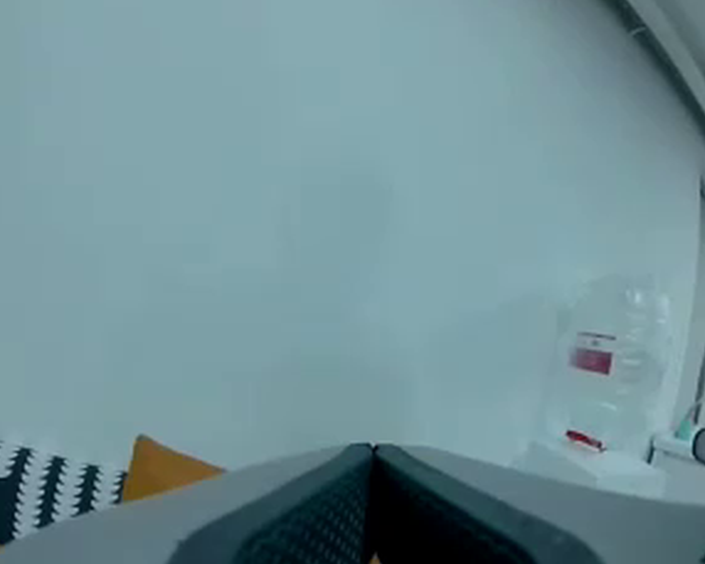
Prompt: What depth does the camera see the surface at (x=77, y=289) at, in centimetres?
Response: about 58.2 cm

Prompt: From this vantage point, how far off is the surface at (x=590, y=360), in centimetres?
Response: about 86.9 cm

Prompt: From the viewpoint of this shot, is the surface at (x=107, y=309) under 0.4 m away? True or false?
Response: false

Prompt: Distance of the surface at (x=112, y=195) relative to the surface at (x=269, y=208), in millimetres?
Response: about 296 mm

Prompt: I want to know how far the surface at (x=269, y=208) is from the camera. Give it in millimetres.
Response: about 726 mm

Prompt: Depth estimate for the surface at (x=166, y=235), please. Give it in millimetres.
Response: about 647 mm

